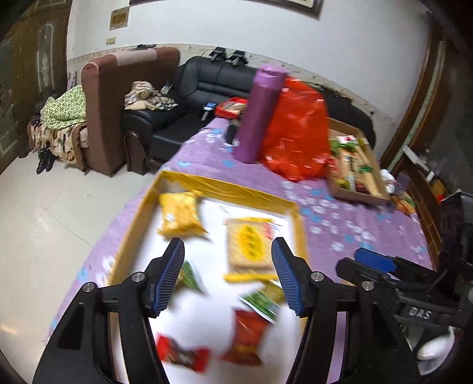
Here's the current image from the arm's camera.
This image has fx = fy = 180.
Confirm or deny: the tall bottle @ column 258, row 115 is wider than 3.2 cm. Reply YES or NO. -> YES.
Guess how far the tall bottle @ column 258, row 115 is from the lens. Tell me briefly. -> Looks like 34.2 cm.
